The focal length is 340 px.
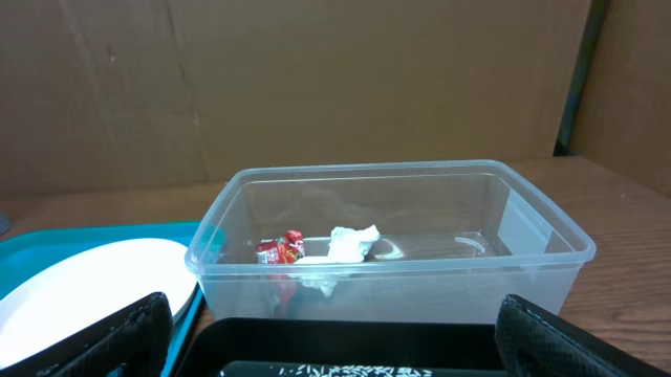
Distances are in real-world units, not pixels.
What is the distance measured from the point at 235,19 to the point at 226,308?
416 mm

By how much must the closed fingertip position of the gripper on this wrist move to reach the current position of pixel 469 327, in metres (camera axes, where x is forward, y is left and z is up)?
(0.144, -0.097, -0.064)

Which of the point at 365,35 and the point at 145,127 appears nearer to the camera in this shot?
the point at 365,35

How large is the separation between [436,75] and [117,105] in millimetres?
516

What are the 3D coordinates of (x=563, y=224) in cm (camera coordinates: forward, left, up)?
(26.9, -18.4, -3.0)

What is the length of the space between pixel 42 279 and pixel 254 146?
33.2 cm

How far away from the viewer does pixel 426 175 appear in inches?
15.76

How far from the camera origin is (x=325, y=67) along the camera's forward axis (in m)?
0.54

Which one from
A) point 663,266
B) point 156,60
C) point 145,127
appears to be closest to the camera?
point 663,266

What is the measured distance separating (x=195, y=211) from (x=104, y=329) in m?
0.47

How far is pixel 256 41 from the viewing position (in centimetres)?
51.2

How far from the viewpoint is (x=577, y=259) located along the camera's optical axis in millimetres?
230

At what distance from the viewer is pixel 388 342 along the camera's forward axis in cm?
25.1

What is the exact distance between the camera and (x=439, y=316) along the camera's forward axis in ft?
0.88

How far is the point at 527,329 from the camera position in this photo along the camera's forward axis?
80 mm

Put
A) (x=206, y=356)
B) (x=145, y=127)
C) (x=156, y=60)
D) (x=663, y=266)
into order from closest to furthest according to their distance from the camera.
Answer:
(x=206, y=356) < (x=663, y=266) < (x=156, y=60) < (x=145, y=127)

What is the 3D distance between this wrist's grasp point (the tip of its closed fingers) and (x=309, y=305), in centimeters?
18.1

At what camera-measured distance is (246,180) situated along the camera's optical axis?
0.39m

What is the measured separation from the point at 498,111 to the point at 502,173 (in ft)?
0.85

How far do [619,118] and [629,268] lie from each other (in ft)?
0.98

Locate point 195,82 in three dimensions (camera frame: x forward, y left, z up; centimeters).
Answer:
(53.3, 21.6, 16.5)

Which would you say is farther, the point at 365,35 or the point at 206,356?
the point at 365,35

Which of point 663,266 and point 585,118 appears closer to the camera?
point 663,266

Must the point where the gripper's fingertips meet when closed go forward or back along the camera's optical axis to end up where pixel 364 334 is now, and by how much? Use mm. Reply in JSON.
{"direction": "forward", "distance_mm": 156}

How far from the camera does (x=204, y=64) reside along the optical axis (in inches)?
20.55

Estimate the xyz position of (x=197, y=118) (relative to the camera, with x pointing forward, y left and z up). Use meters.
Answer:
(0.558, 0.222, 0.113)

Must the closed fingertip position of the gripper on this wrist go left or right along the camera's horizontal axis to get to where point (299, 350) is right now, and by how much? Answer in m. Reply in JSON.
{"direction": "left", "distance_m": 0.025}
